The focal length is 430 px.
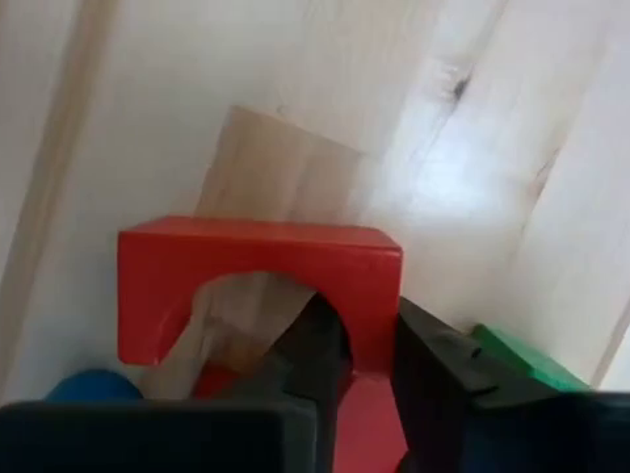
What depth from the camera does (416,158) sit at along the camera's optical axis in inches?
4.51

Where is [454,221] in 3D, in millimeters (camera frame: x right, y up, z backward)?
(39, 4, -118)

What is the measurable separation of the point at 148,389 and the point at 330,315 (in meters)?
0.07

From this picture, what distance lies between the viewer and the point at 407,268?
119 millimetres

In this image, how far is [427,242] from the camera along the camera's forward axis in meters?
0.12

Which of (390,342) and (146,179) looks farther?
(146,179)

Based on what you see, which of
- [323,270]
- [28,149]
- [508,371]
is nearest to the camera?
[508,371]

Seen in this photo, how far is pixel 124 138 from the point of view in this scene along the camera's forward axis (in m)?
0.11

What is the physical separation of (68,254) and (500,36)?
0.424 ft

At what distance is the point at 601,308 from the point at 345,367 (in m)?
0.09

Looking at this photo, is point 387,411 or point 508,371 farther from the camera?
point 387,411

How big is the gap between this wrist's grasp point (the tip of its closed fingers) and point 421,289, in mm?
22

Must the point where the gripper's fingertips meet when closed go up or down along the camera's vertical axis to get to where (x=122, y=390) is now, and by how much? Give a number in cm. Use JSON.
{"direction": "down", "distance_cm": 2.3}

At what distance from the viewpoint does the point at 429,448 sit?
0.08 meters

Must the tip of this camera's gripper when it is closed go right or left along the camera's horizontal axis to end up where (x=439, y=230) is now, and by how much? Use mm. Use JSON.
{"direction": "right", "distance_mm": 22}

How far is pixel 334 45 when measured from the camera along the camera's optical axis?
0.11 metres

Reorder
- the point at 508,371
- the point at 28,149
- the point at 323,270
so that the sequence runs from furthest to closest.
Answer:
the point at 28,149 > the point at 323,270 > the point at 508,371

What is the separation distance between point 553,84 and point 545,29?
14mm

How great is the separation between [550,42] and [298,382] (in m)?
0.11

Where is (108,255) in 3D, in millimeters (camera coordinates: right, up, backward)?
(-56, -5, -116)

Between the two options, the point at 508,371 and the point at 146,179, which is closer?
the point at 508,371

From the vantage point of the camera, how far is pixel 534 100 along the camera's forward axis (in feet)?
0.37

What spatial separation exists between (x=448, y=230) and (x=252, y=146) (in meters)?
0.06

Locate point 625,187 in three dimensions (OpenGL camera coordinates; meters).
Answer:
(0.088, 0.014, -0.118)

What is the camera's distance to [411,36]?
0.359 ft

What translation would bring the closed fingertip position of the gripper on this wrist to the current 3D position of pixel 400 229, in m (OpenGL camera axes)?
(0.011, 0.021, -0.009)

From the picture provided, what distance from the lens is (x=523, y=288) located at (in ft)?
0.40
